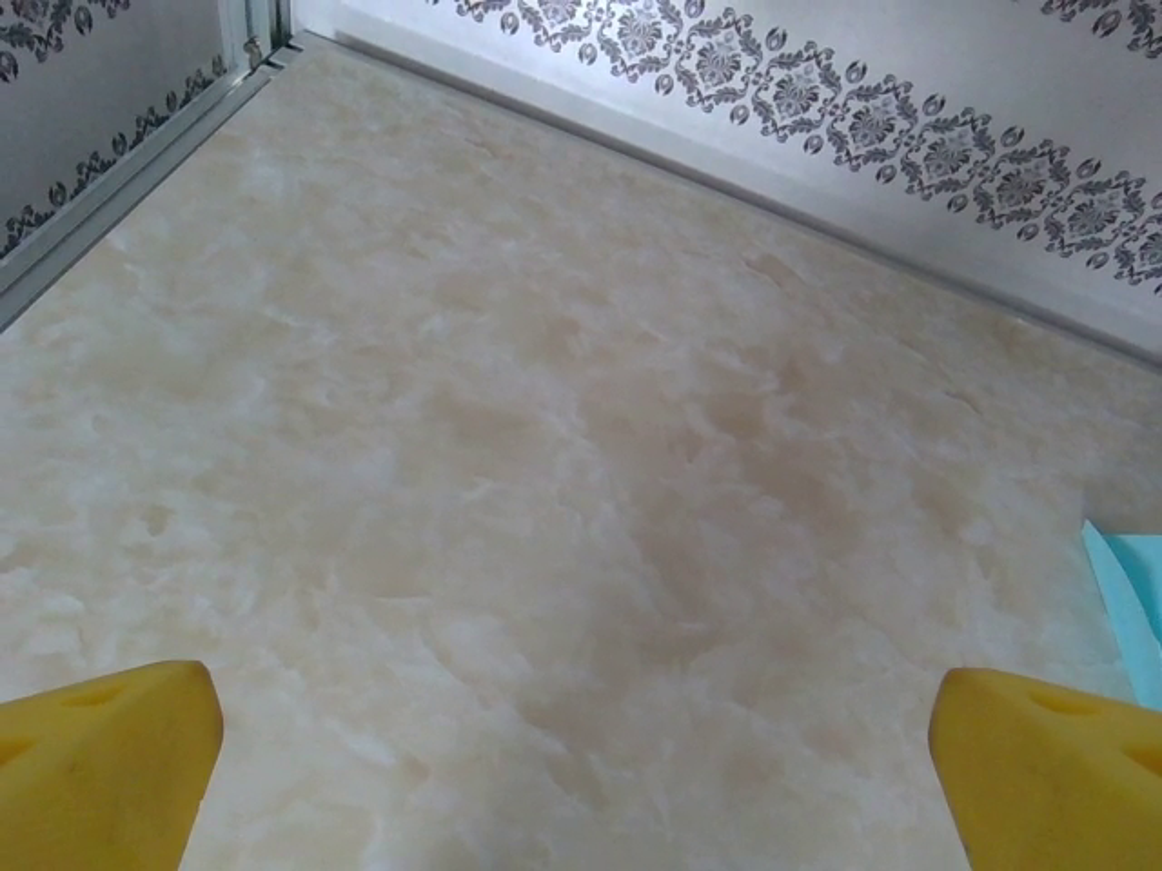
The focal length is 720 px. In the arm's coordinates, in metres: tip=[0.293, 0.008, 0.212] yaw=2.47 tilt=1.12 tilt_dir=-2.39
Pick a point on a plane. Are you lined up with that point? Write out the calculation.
Plane: at (1132, 592)
Going straight down, the gripper lands at: (411, 869)
Error right in the picture ≈ 0.359 m
Error up in the picture ≈ 0.136 m
Picture right, in the arm's axes = (cos(yaw), sin(yaw)) = (cos(2.47), sin(2.47)) = (-0.783, 0.622)
Picture up, in the arm's axes = (-sin(yaw), cos(yaw)) = (-0.622, -0.783)
Move = error right * picture right + error up * picture up = 0.359 * (-0.783, 0.622) + 0.136 * (-0.622, -0.783) = (-0.366, 0.117) m
New position = tip + move = (0.293, 0.008) + (-0.366, 0.117) = (-0.073, 0.125) m
Distance to move = sqrt((-0.366)^2 + 0.117^2) = 0.384 m
Lined up (within 0.02 m)? 0.384 >= 0.02, so no
